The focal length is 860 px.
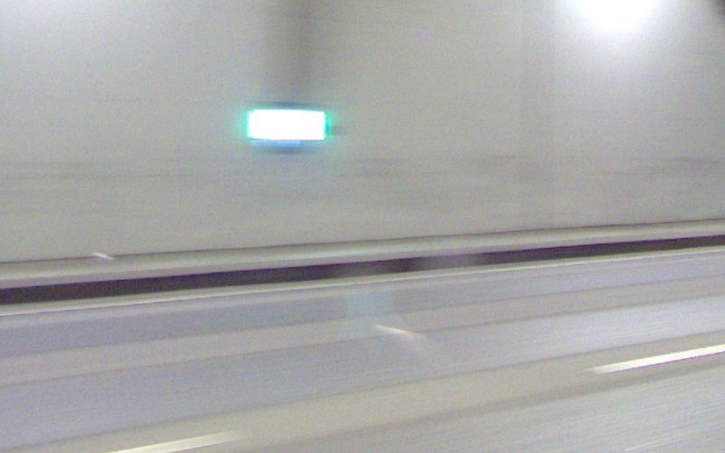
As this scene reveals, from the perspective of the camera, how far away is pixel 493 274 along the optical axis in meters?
9.19

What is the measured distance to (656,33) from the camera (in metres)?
13.4

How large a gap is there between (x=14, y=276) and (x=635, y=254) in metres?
7.24

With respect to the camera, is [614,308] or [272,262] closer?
[614,308]

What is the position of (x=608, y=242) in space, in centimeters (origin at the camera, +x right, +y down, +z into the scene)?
(305, 17, 1114)

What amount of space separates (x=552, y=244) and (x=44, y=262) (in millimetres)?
5805

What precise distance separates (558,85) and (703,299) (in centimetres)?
481

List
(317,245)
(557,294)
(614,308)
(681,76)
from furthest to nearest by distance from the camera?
(681,76) > (317,245) > (557,294) > (614,308)

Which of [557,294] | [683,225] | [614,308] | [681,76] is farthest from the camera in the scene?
[681,76]

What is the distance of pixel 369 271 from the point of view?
898 centimetres

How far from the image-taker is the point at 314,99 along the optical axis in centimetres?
1000

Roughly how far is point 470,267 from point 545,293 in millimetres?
1545

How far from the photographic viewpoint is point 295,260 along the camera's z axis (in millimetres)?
8795

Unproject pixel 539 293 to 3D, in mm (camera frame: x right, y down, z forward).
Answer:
(1610, 575, 8240)

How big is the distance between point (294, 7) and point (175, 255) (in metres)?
3.03

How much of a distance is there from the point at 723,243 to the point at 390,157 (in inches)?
186

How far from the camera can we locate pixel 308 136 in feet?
32.8

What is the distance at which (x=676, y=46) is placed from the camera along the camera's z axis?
13.7m

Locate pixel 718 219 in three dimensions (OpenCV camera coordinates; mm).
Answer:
(5360, -136, 13656)

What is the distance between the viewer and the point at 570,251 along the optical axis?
420 inches

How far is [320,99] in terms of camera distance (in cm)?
1007

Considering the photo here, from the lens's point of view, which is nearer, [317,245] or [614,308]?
[614,308]
